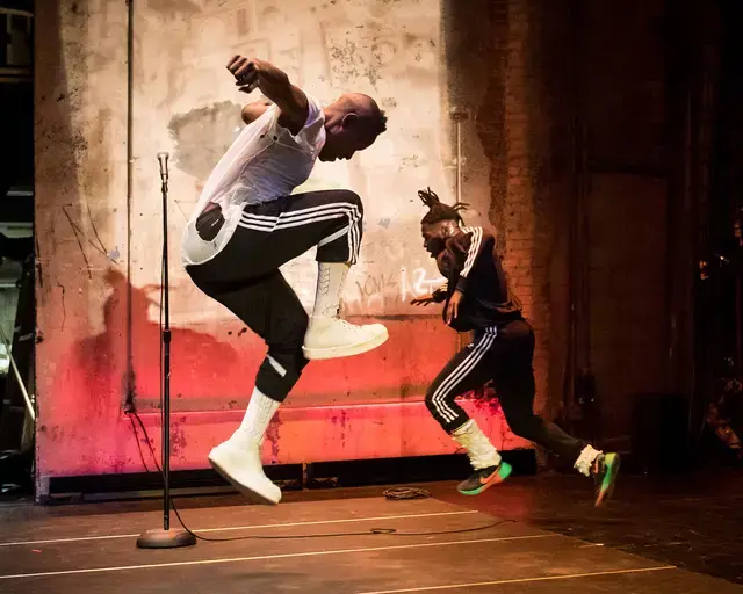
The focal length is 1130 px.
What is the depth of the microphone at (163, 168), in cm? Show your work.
Opposite edges: (163, 151), (163, 181)
Actual size across the view ~ 15.2 cm
Size in pixels = 181 - 151 = 30 px
Depth = focal length * actual size / size in pixels = 1130 * 15.2 / 30 = 572.5 cm
